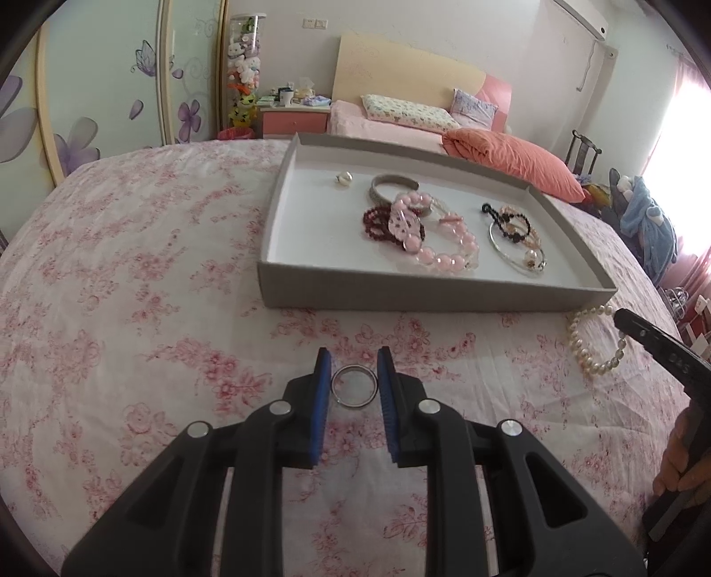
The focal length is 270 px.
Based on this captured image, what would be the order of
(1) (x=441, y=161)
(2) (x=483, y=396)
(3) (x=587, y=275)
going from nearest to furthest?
(2) (x=483, y=396), (3) (x=587, y=275), (1) (x=441, y=161)

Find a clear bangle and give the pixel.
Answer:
(518, 249)

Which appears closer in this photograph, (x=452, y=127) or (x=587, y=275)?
(x=587, y=275)

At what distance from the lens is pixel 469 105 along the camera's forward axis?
62.98 inches

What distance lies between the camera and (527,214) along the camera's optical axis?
0.301m

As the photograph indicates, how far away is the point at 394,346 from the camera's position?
147 millimetres

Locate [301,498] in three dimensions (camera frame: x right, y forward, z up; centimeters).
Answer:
(-2.2, 8.9, -8.8)

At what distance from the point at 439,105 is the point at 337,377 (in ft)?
7.446

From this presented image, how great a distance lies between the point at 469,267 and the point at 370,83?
2.017 m

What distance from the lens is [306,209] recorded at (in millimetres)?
215

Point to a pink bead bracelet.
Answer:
[445, 253]

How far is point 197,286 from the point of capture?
150 mm

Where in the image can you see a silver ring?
[354,385]

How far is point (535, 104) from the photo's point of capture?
1.683 meters

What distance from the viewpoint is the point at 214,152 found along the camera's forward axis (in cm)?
28.1

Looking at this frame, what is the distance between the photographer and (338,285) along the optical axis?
0.136m

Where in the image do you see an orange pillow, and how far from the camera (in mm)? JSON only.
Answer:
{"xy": [511, 160], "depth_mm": 945}

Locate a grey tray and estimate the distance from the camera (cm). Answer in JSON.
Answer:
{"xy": [400, 291], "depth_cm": 14.4}

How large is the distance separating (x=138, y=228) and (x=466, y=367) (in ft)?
0.879

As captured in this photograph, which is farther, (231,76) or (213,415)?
(231,76)

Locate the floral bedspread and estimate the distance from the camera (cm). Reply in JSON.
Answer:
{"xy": [133, 289], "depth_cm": 13.7}

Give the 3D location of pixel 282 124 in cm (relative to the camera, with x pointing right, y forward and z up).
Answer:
(-47.4, 152.4, 109.5)

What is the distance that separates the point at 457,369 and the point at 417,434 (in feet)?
0.281
